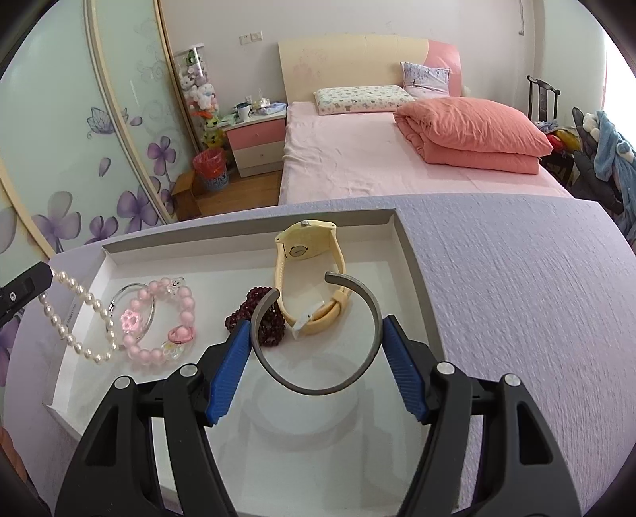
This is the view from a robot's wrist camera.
How much distance separates the camera from the counter at pixel (517, 278)? (in mm) No need to be exact. About 163mm.
what is distance between the spot at (272, 185) and the counter at pixel (517, 278)
(in mm) No need to be exact. About 1662mm.
From the camera, how far is the spot at (306, 128)? (in mm) No need to be exact. About 1235mm.
I'd like the distance from the camera to the spot at (272, 185). (in mm) No need to be exact. About 1660mm.
The spot at (181, 232) is how far from the camera? (in mm) No need to be exact. About 205mm.
Give me the depth of the spot at (229, 77). (in mm) No need to be exact. About 1459mm.
How far away from the viewer does the spot at (486, 232) sit? (in mm) No need to be exact. About 203mm.
Pick the farther one: the spot at (249, 78) or the spot at (187, 330). The spot at (249, 78).
